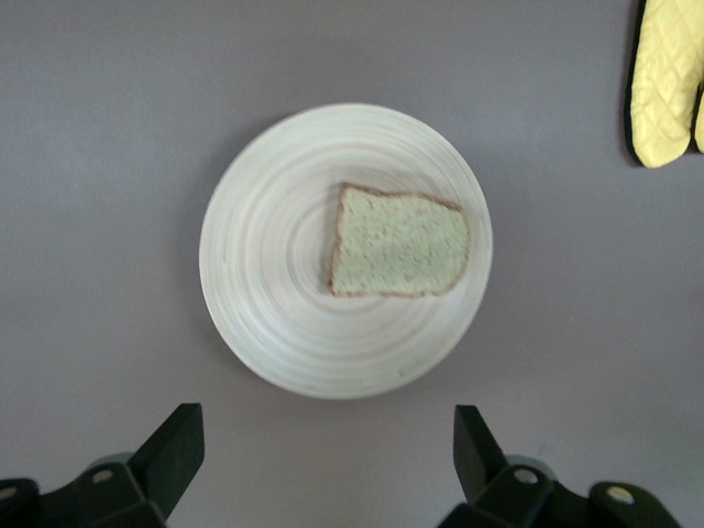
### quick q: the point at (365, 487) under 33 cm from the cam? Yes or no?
no

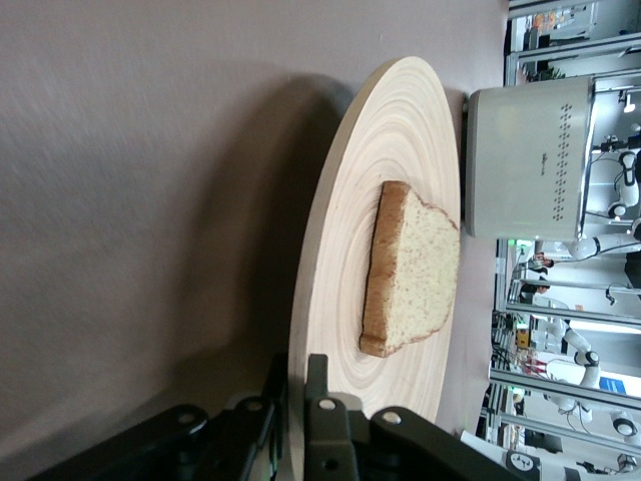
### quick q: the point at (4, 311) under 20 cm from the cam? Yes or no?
yes

